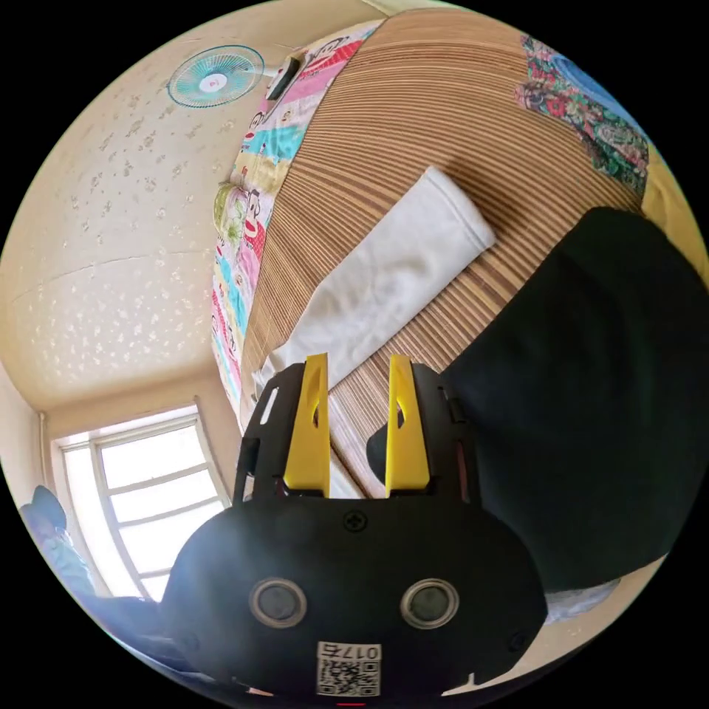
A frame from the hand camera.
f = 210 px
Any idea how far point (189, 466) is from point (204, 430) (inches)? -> 17 in.
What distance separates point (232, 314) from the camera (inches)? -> 35 in.
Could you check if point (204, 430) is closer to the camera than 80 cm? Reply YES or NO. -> NO.
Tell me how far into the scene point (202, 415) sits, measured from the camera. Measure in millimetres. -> 1708 mm.
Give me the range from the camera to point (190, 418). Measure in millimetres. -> 1703 mm.
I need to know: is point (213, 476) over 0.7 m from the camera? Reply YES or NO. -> YES.
